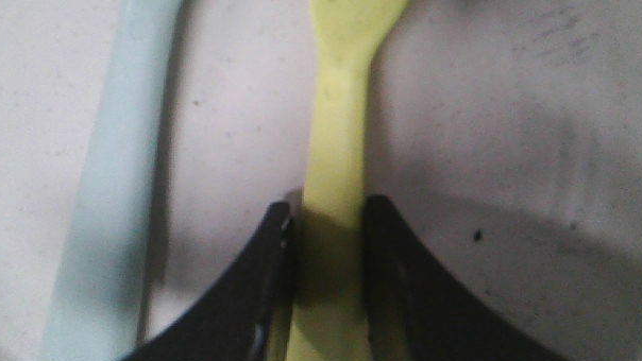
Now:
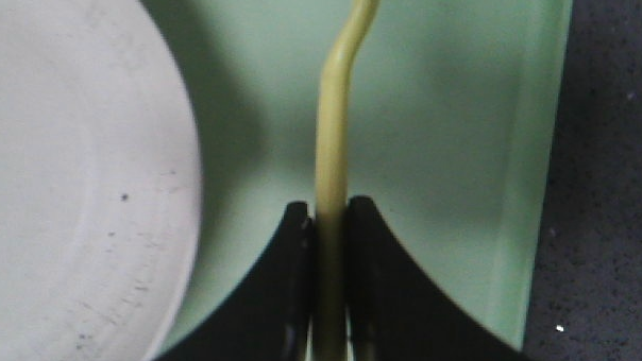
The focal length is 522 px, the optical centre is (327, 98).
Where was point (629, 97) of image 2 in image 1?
out of view
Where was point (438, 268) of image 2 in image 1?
out of view
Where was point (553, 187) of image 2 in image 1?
out of view
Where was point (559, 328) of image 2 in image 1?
out of view
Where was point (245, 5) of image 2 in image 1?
out of view
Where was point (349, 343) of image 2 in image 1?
on the gripper
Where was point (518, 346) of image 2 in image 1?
out of view
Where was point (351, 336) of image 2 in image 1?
on the gripper
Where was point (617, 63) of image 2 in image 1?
out of view
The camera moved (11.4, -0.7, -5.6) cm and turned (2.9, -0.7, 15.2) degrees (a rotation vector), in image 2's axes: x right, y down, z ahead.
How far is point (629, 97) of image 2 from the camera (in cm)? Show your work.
Match in image 1: out of view, so can't triangulate
Estimated depth ≈ 19.0 cm
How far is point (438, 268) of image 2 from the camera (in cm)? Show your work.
Match in image 1: out of view, so can't triangulate
Estimated depth ≈ 18.9 cm
